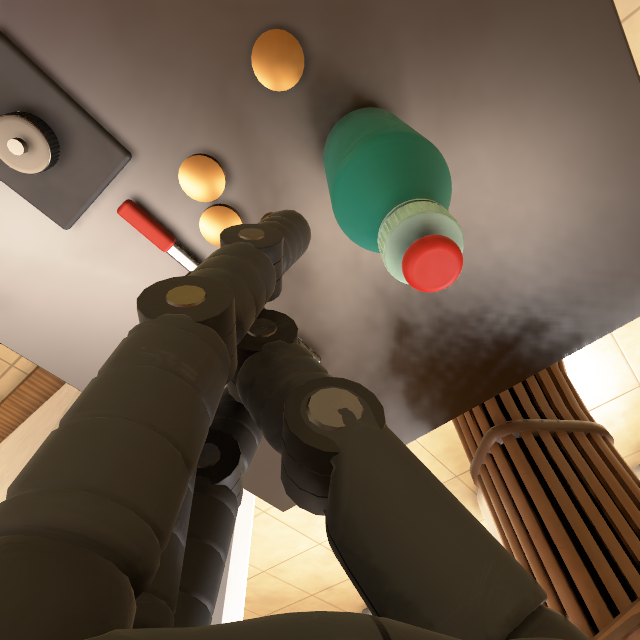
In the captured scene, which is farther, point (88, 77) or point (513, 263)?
point (513, 263)

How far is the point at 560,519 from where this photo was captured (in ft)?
2.217

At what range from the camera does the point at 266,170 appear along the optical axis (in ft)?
1.186

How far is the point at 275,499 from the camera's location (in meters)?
0.632

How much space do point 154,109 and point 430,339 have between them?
35.3cm

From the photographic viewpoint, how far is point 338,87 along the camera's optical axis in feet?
1.077

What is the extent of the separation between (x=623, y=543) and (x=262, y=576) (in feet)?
7.287

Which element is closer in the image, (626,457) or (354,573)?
(354,573)

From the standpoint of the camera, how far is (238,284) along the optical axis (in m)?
0.086

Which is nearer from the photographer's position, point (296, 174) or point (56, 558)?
point (56, 558)

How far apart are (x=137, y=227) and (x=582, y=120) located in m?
0.397

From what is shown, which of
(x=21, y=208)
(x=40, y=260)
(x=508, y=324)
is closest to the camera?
(x=21, y=208)

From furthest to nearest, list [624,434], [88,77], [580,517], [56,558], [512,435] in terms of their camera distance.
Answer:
[624,434], [512,435], [580,517], [88,77], [56,558]

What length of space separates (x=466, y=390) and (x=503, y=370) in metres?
0.051

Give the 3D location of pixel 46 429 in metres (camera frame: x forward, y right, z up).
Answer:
(1.059, -0.704, -0.282)

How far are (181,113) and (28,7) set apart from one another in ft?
0.385

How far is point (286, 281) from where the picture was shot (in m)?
0.423

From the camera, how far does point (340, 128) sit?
0.311 metres

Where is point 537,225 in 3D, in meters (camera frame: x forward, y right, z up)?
(0.400, 0.211, 0.092)

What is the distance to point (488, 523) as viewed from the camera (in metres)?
1.888

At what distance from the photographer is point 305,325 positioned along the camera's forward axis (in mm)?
455

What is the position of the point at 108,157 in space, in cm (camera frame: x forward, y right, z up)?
(34.3, -17.6, 13.5)

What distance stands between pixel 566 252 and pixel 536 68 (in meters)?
0.178
